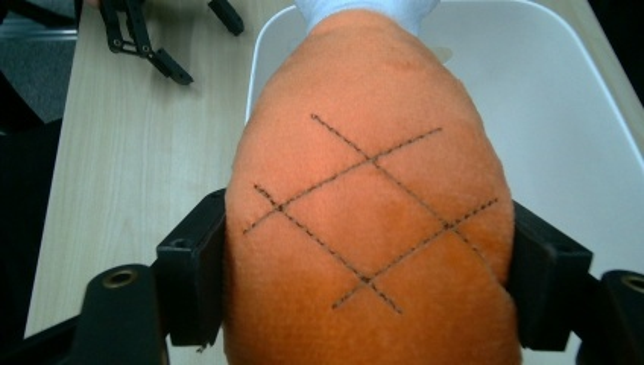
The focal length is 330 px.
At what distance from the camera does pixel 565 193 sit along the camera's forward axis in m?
0.22

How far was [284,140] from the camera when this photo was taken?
7.1 cm

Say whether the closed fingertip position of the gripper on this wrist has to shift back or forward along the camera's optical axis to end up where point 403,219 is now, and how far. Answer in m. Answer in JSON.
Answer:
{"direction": "back", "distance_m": 0.046}

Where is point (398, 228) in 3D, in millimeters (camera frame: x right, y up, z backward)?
(15, -9, -66)

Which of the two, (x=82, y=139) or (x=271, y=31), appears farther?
(x=82, y=139)

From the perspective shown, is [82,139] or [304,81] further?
[82,139]

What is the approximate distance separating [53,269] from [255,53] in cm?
25.6

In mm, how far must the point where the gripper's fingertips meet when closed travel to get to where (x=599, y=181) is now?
183

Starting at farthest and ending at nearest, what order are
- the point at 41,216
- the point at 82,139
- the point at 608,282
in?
the point at 41,216, the point at 82,139, the point at 608,282

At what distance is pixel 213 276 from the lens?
7.3cm

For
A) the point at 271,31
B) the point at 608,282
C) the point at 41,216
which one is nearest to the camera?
the point at 608,282

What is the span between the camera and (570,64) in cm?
20.4

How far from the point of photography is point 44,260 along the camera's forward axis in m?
0.28

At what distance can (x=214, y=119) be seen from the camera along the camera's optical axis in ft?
1.08

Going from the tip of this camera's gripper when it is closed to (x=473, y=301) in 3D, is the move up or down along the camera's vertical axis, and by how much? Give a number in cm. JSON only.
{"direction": "down", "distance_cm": 1.8}

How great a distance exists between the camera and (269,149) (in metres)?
0.07

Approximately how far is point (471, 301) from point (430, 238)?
1.5cm

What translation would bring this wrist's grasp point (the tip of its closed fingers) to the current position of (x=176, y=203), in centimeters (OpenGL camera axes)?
(-14.0, -1.2, -18.6)

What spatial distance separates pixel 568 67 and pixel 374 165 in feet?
0.69

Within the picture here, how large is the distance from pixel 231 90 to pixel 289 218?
30.7 cm

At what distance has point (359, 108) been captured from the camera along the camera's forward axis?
0.07 meters

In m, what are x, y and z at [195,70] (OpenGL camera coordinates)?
(-0.134, 0.118, -0.349)

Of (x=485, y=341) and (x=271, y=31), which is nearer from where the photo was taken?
(x=485, y=341)

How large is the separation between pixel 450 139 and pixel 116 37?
1.061ft

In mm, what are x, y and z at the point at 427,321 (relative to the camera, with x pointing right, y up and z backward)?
(21, -27, -64)

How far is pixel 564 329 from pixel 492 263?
0.02 m

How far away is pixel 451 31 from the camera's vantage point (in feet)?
0.75
